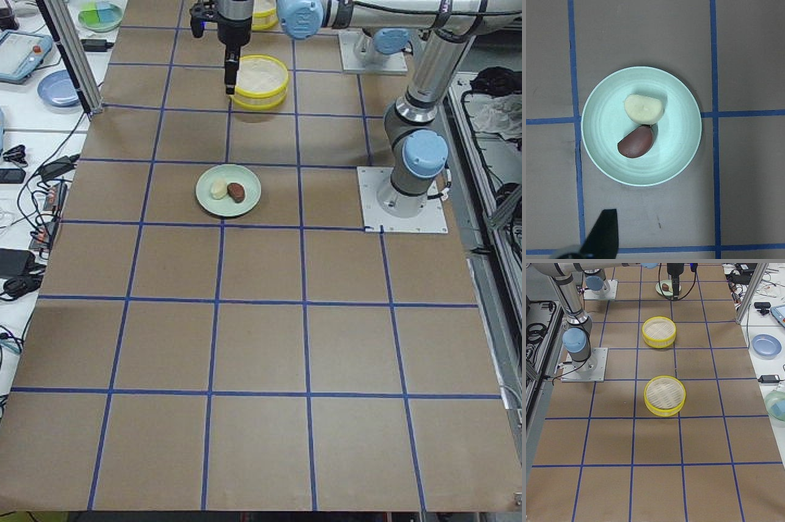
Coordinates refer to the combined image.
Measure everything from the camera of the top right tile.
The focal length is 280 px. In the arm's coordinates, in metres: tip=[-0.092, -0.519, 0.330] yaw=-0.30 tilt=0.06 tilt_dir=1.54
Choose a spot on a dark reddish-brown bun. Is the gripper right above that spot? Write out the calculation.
Dark reddish-brown bun: pixel (635, 141)
Going straight down, the gripper lands at: (690, 137)
Error right in the picture ≈ -0.089 m
Error up in the picture ≈ -0.002 m
Picture right, in the arm's axes = (cos(yaw), sin(yaw)) = (cos(-0.30), sin(-0.30)) = (0.955, -0.296)
Picture up, in the arm's axes = (-sin(yaw), cos(yaw)) = (0.296, 0.955)
Move = error right × picture right + error up × picture up = -0.089 × (0.955, -0.296) + (-0.002) × (0.296, 0.955) = (-0.086, 0.024) m
Goal = tip + move = (-0.092, -0.519) + (-0.086, 0.024) = (-0.178, -0.495) m
Distance to move = √((-0.086)² + 0.024²) = 0.089 m
Lined up (within 0.02 m)? 0.089 ≥ 0.02, so no
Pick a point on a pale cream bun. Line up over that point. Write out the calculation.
Pale cream bun: pixel (644, 108)
Going straight down, the gripper lands at: (690, 137)
Error right in the picture ≈ -0.074 m
Error up in the picture ≈ 0.051 m
Picture right, in the arm's axes = (cos(yaw), sin(yaw)) = (cos(-0.30), sin(-0.30)) = (0.955, -0.296)
Picture up, in the arm's axes = (-sin(yaw), cos(yaw)) = (0.296, 0.955)
Move = error right × picture right + error up × picture up = -0.074 × (0.955, -0.296) + 0.051 × (0.296, 0.955) = (-0.056, 0.071) m
Goal = tip + move = (-0.092, -0.519) + (-0.056, 0.071) = (-0.148, -0.448) m
Distance to move = √((-0.056)² + 0.071²) = 0.090 m
Lined up before moving (within 0.02 m)? 0.090 ≥ 0.02, so no
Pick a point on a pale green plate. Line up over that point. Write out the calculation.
Pale green plate: pixel (682, 130)
Going straight down, the gripper lands at: (690, 137)
Error right in the picture ≈ -0.014 m
Error up in the picture ≈ 0.010 m
Picture right, in the arm's axes = (cos(yaw), sin(yaw)) = (cos(-0.30), sin(-0.30)) = (0.955, -0.296)
Picture up, in the arm's axes = (-sin(yaw), cos(yaw)) = (0.296, 0.955)
Move = error right × picture right + error up × picture up = -0.014 × (0.955, -0.296) + 0.010 × (0.296, 0.955) = (-0.010, 0.014) m
Goal = tip + move = (-0.092, -0.519) + (-0.010, 0.014) = (-0.102, -0.505) m
Distance to move = √((-0.010)² + 0.014²) = 0.017 m
Lined up before moving (within 0.02 m)? 0.017 < 0.02, so yes
